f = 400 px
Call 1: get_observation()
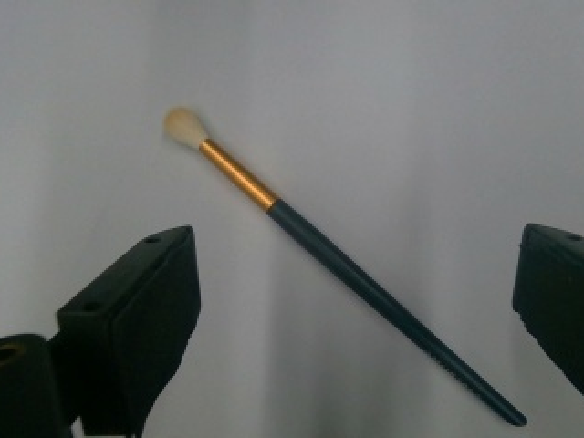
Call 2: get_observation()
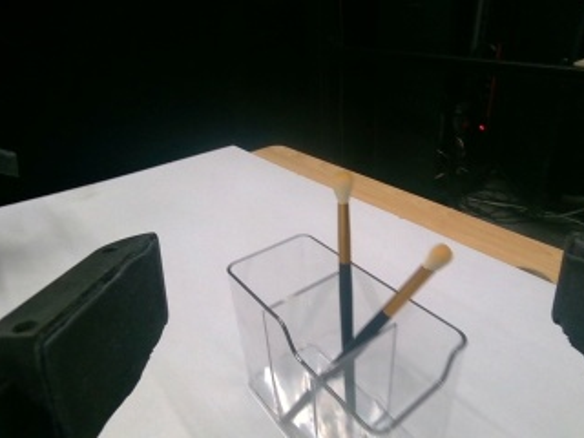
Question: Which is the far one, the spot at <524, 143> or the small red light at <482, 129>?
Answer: the small red light at <482, 129>

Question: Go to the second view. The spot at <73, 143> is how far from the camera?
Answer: 45.0 inches

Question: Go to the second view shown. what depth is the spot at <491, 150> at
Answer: 77.7 inches

